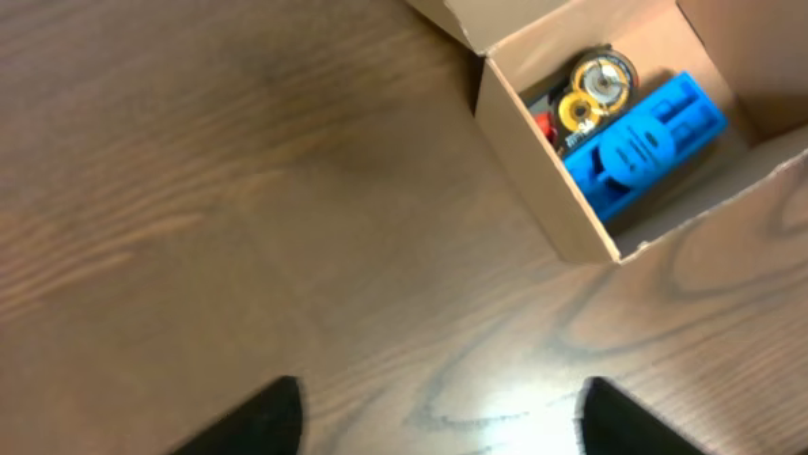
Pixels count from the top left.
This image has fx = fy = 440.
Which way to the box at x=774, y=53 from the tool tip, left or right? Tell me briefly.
The box at x=774, y=53? right.

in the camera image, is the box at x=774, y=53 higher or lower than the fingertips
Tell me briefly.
The box at x=774, y=53 is higher in the camera image.

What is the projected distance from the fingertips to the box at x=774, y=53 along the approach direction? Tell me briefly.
Approximately 25.0 centimeters.

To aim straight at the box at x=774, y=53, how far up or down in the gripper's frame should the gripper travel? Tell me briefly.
5.9 centimeters up in the tool frame.

